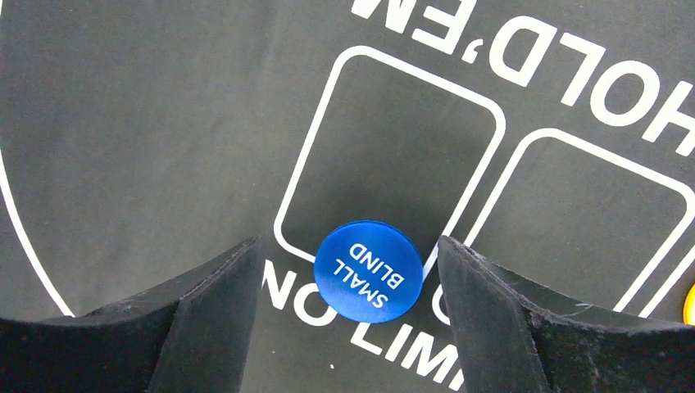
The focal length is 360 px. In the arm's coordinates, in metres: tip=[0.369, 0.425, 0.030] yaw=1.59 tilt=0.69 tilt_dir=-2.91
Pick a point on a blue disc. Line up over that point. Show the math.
Blue disc: pixel (368, 264)
Going straight down, the gripper lands at: (352, 258)
Offset right in the image: about 0.007 m
Offset up in the image: about -0.002 m
Image right, in the arm's axes = (cos(yaw), sin(yaw)) = (cos(1.59), sin(1.59)) = (-0.019, 1.000)
Image up, in the arm's axes = (-sin(yaw), cos(yaw)) = (-1.000, -0.019)
Move = offset right * image right + offset up * image up = 0.007 * (-0.019, 1.000) + (-0.002) * (-1.000, -0.019) = (0.002, 0.007) m
Goal = tip + move = (0.369, 0.425) + (0.002, 0.007) = (0.371, 0.432) m
Distance to move = sqrt(0.002^2 + 0.007^2) = 0.007 m
Lined up already (within 0.02 m)? 0.007 < 0.02, so yes
